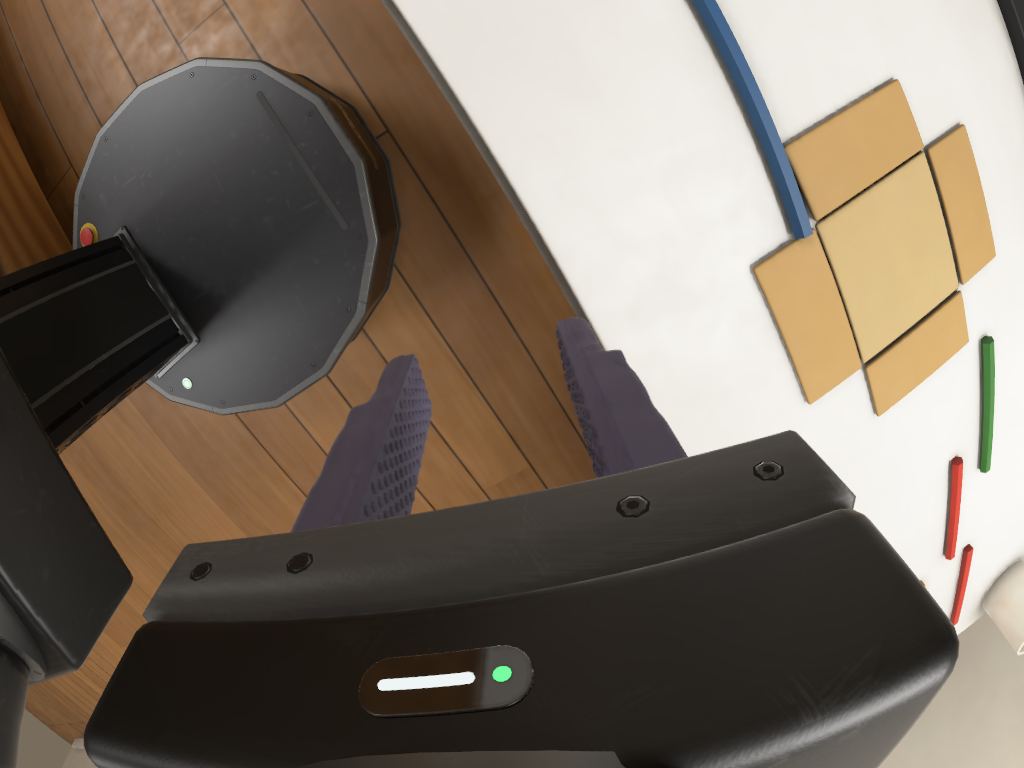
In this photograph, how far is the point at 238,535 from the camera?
1219 mm

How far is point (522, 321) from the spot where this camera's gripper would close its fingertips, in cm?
82.9

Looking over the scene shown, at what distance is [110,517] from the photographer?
1.197 meters

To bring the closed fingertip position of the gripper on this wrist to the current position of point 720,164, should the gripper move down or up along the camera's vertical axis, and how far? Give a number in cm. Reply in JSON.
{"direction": "up", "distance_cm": 10.3}

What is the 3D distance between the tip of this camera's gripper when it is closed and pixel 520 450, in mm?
957

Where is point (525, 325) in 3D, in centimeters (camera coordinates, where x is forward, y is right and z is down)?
(100.9, 2.7, -11.6)

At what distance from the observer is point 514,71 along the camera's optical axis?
20.3cm

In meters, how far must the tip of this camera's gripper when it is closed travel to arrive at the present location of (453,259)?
0.803

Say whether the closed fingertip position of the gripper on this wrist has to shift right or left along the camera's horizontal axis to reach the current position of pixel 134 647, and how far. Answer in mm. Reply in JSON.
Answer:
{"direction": "left", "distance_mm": 50}

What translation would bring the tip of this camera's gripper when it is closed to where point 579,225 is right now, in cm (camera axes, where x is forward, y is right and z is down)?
(5.0, 4.0, -7.0)

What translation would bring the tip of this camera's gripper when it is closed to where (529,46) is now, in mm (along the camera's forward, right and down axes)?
(13, 15, -148)

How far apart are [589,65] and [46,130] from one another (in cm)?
133.5

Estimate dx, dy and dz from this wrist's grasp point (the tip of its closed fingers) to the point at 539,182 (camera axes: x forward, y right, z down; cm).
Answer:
(4.0, 2.0, -8.8)

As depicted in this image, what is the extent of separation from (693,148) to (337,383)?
0.951 metres

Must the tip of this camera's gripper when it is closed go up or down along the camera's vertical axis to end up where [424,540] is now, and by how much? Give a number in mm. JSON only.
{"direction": "down", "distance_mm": 29}

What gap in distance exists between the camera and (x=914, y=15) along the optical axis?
0.178 m

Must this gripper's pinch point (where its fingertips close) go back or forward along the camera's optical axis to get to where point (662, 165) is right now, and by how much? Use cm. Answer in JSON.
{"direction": "forward", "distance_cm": 3.8}

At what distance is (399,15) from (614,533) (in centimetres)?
27.2

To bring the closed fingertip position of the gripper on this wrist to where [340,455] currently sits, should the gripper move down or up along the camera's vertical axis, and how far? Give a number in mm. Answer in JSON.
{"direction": "down", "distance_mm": 24}

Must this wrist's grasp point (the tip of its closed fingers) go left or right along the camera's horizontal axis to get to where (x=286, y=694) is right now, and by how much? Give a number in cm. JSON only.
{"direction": "left", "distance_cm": 1.9}
